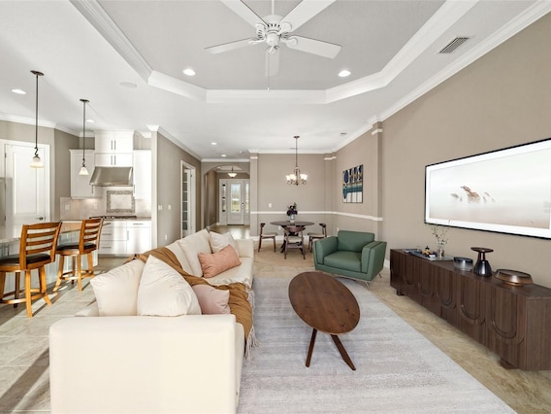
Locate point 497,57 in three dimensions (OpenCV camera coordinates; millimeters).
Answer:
(2191, -1475, 2554)

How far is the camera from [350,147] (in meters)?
6.46

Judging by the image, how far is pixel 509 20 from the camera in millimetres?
2321

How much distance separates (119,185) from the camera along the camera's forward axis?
552 cm

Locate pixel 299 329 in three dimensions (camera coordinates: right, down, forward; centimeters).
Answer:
(23, 121, 248)

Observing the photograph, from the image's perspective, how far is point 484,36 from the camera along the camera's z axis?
253 centimetres

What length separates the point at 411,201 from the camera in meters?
3.97

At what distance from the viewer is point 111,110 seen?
14.4 ft

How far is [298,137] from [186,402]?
5.83 meters

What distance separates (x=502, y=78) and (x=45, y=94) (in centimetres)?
596

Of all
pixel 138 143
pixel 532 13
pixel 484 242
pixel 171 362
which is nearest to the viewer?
pixel 171 362

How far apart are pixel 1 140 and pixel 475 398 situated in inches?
300

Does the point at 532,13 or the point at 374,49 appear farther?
the point at 374,49

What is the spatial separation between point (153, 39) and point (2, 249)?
295 cm

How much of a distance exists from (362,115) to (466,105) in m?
1.99

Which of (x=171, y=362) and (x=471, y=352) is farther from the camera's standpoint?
(x=471, y=352)

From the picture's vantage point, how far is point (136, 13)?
90.1 inches

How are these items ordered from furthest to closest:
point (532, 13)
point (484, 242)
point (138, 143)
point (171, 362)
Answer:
1. point (138, 143)
2. point (484, 242)
3. point (532, 13)
4. point (171, 362)

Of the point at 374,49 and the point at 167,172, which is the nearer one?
the point at 374,49

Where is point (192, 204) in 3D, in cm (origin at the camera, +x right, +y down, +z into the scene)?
(-272, -8, 814)

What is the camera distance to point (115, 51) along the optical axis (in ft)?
8.60

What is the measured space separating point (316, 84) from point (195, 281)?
3296mm

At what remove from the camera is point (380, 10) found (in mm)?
2315
